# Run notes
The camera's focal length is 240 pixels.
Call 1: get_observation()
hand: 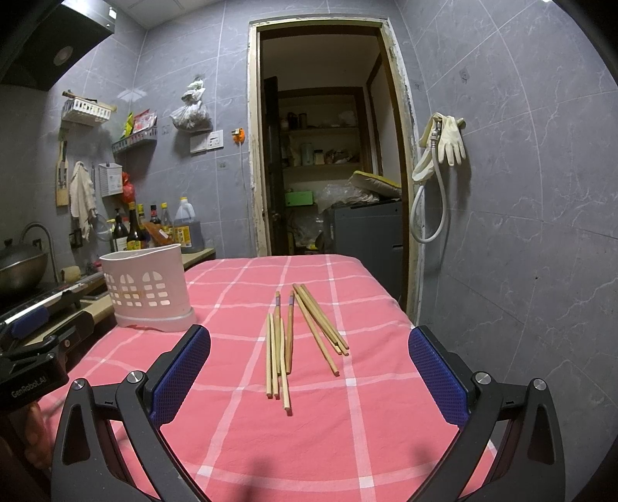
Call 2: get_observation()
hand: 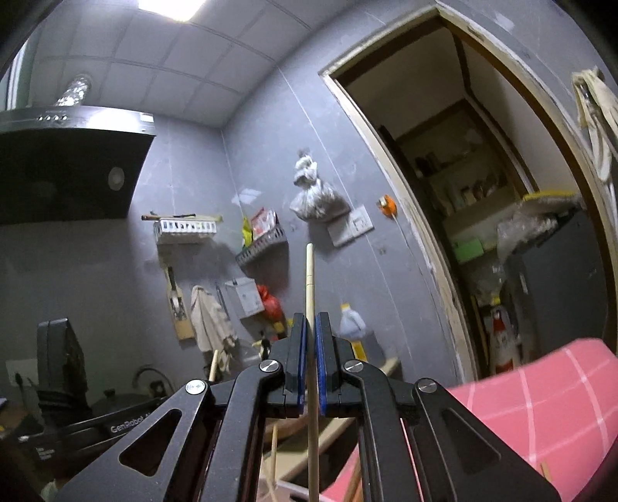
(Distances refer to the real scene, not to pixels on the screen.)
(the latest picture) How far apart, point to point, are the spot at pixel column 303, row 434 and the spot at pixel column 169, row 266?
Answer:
Around 775 mm.
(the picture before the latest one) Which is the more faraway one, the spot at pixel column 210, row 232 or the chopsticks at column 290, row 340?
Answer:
The spot at pixel column 210, row 232 is further.
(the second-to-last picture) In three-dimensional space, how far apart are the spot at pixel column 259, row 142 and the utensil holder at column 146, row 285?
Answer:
It comes to 890 mm.
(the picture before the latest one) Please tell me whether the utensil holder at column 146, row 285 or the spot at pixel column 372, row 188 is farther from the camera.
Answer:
Looks like the spot at pixel column 372, row 188.
